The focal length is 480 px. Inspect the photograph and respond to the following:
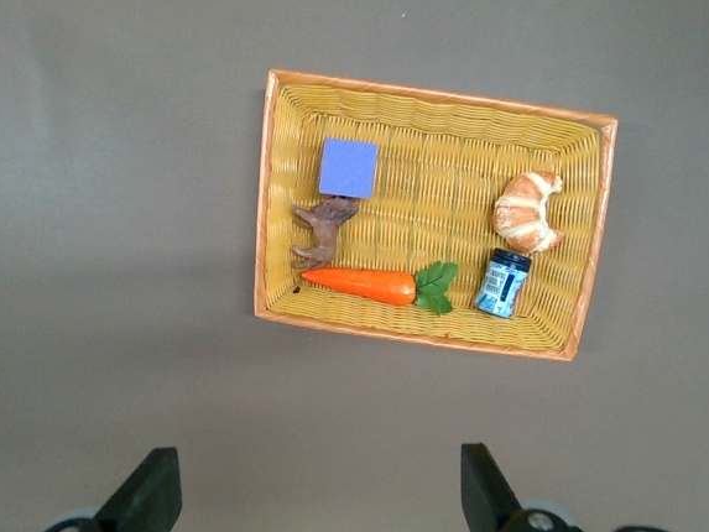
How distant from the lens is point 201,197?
24.06 inches

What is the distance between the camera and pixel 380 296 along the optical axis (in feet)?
1.959

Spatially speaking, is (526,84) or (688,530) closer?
(526,84)

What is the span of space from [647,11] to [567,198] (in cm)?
23.8

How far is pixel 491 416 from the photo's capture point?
645 millimetres

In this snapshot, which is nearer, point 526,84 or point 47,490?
point 526,84

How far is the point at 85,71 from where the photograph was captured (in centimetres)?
59.2

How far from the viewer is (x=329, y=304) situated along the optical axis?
23.58 inches

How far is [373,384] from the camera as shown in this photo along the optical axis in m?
0.642

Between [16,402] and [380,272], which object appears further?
[16,402]

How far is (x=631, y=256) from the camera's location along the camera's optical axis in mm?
611

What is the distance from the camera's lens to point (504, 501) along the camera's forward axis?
11.4 cm

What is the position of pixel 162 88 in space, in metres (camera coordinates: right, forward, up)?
(-0.237, 0.593, 0.219)

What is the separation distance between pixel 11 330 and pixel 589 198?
0.761 m

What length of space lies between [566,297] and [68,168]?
64.5 centimetres

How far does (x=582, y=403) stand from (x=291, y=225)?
0.456 metres

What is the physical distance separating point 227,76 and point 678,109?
0.553 meters

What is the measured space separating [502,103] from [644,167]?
220mm

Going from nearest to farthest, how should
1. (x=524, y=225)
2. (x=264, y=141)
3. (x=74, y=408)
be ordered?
(x=264, y=141)
(x=524, y=225)
(x=74, y=408)

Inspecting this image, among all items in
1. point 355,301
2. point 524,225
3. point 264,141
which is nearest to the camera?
point 264,141

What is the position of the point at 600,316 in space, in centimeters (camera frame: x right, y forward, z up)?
(32.2, 62.2, -6.6)

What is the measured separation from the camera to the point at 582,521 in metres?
0.665

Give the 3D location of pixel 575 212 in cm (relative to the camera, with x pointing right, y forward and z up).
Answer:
(26.4, 57.0, 6.4)
